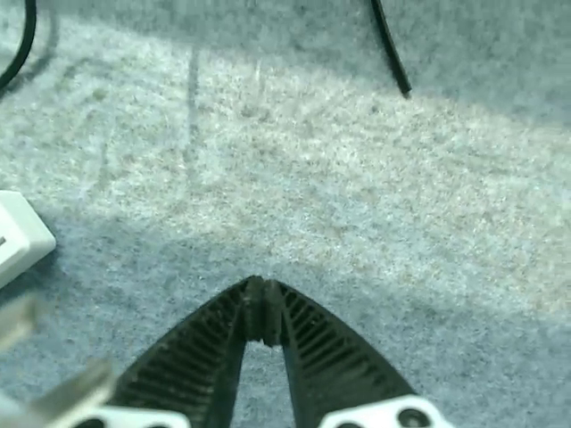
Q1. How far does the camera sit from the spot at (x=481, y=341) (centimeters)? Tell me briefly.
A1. 18.2 centimetres.

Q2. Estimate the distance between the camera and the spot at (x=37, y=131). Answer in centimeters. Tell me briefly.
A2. 17.8 centimetres.

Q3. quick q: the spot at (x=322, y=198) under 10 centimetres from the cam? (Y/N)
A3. N

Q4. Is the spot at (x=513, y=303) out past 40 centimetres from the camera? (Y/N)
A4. N

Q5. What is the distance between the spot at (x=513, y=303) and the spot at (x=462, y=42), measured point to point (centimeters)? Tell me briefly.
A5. Somewhere around 12.4 centimetres.

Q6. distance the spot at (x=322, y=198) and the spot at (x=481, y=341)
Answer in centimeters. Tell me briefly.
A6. ~9.6 centimetres

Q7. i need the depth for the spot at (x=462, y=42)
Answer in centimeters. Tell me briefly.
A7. Depth: 19.1 centimetres.

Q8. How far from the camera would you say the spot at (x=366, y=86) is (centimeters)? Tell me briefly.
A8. Looks like 18.7 centimetres.

